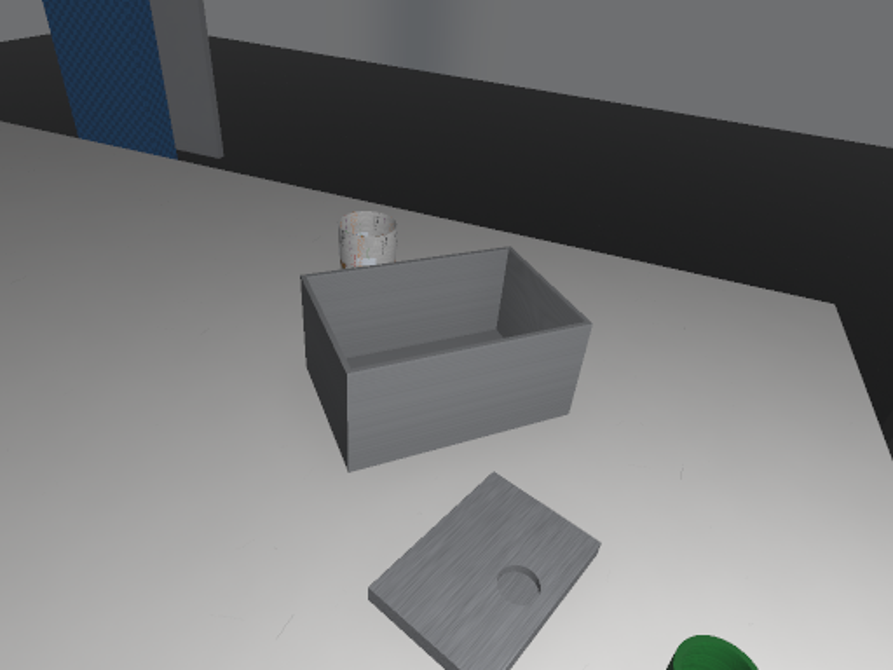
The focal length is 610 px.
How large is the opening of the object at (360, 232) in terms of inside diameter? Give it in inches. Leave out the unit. 2.4
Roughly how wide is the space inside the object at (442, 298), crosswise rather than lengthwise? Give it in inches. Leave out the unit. 5.0
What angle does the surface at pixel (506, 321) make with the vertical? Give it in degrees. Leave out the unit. 0
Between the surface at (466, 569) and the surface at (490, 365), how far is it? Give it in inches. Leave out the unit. 5.7
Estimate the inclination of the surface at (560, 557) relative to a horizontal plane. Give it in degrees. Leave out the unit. 0
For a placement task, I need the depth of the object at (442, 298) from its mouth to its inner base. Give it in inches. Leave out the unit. 3.6
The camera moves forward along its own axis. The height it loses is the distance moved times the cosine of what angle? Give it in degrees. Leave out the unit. 55
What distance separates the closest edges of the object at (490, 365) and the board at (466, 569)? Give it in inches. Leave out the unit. 1.8
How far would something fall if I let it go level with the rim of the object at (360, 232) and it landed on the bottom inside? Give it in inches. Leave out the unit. 2.6
